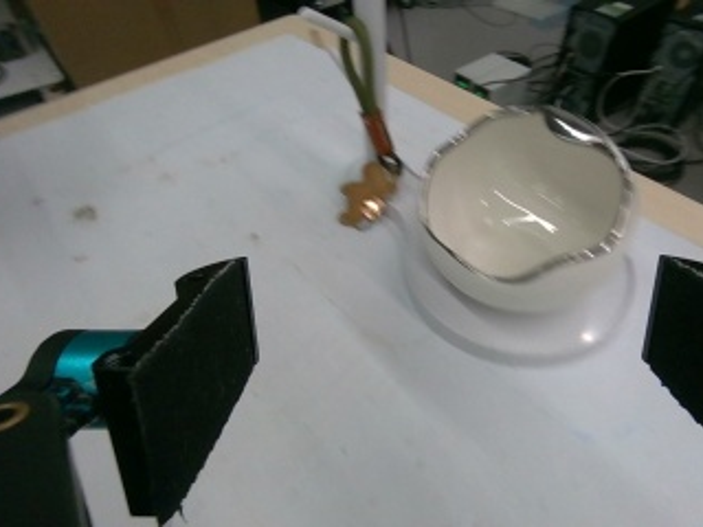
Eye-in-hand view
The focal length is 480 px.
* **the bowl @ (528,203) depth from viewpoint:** 33 centimetres
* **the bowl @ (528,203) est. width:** 12 centimetres
